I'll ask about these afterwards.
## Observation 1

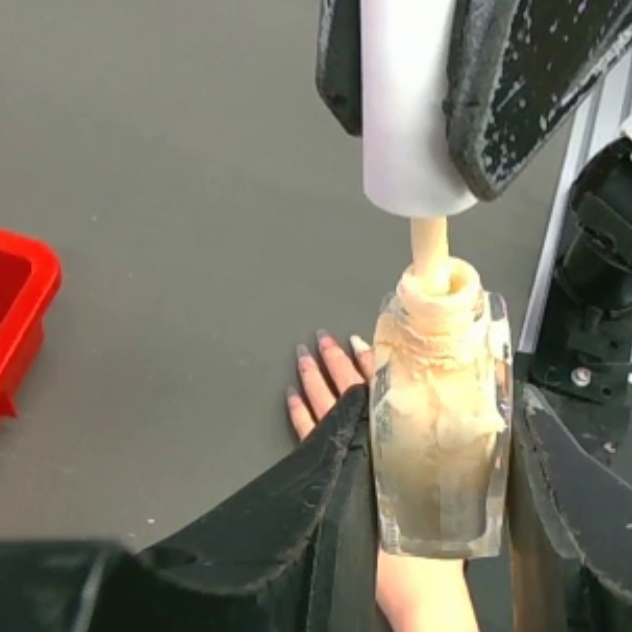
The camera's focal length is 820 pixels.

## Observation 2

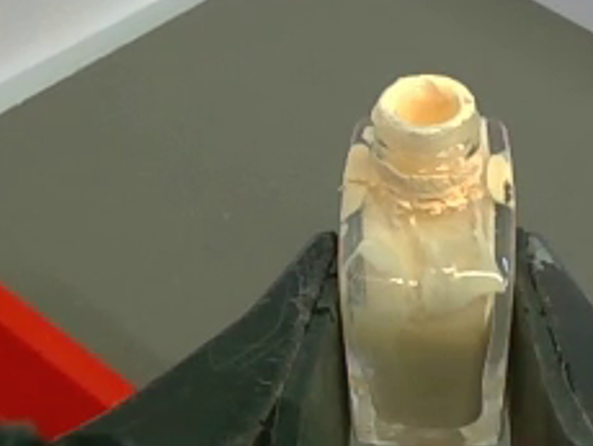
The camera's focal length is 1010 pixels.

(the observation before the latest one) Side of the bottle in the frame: right.
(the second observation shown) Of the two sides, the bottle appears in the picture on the right.
